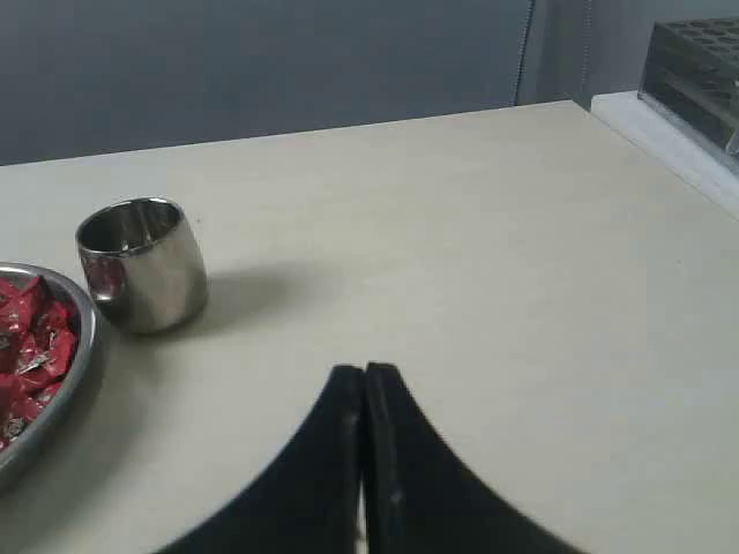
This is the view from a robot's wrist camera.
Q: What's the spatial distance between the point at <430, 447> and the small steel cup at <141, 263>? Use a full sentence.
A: A straight line from the point at <430, 447> to the small steel cup at <141, 263> would be 12 inches long.
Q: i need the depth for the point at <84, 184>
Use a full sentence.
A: From the viewpoint of this photo, the point at <84, 184> is 23 inches away.
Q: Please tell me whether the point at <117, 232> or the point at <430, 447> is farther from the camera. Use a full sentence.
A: Between the point at <117, 232> and the point at <430, 447>, the one lying at greater depth is the point at <117, 232>.
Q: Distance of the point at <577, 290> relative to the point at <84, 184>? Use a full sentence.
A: The distance separating the point at <84, 184> and the point at <577, 290> is roughly 19 inches.
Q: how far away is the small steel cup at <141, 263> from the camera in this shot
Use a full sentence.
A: From where the picture was taken, the small steel cup at <141, 263> is about 14 inches away.
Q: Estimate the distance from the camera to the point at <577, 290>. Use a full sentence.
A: The point at <577, 290> is at a depth of 16 inches.
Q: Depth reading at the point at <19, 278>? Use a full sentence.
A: The z-distance from the camera to the point at <19, 278> is 16 inches.
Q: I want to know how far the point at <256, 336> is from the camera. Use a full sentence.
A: Measured from the camera, the point at <256, 336> is 15 inches away.
